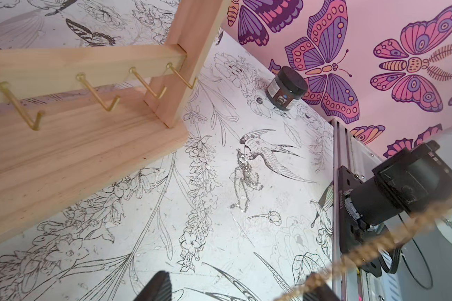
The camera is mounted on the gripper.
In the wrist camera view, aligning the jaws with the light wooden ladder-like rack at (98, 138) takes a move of thirteen centimetres left and zero centimetres up.
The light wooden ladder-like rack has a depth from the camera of twenty-two centimetres.
